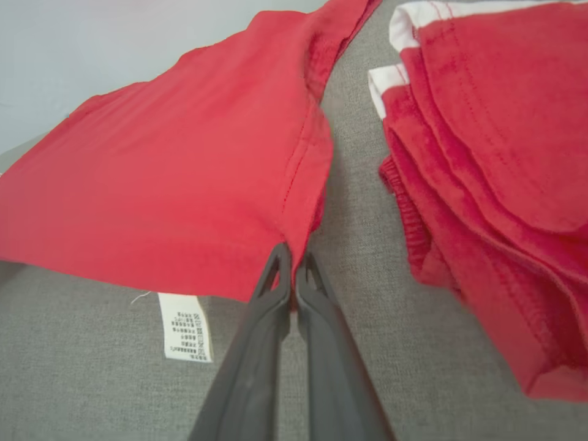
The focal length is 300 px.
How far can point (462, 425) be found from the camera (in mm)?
113

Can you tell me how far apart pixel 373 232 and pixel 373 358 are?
0.060m

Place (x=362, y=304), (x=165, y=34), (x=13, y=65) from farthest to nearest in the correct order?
(x=13, y=65) → (x=165, y=34) → (x=362, y=304)

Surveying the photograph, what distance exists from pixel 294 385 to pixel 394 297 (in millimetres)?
61

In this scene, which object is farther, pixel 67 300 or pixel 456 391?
pixel 67 300

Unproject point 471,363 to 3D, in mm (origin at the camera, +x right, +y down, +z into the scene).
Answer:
(72, 59, 119)

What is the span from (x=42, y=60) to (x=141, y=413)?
0.587 meters

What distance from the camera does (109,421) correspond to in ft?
0.563

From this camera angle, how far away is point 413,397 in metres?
0.122

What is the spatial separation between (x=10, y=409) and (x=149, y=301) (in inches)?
5.56

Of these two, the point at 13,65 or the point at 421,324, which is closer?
the point at 421,324

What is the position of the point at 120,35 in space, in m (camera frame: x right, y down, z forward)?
(-0.260, -0.277, 0.444)

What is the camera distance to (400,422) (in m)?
0.121

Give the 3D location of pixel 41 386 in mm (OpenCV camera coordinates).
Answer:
(-172, 114, 202)

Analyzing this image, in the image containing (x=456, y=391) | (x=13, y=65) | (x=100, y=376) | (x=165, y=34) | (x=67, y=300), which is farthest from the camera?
(x=13, y=65)

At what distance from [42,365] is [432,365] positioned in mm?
254

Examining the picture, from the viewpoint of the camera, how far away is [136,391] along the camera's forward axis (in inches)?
6.75

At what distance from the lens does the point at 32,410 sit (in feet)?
0.652

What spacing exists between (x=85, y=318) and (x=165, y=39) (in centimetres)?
42.0

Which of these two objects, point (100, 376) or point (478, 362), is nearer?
point (478, 362)

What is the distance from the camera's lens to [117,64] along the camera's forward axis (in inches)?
19.14

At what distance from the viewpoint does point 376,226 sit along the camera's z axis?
0.512ft

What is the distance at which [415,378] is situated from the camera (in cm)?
12.4
